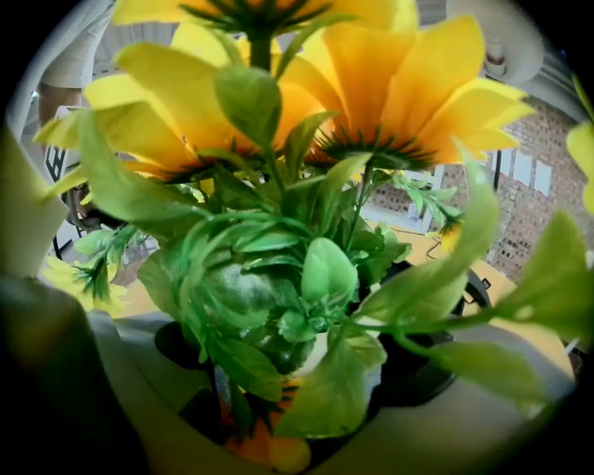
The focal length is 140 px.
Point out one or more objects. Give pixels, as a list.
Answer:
- white pot [316,358]

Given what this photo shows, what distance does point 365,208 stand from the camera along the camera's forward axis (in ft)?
4.574

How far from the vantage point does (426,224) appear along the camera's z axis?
2.683 ft

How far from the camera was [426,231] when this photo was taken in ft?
2.718
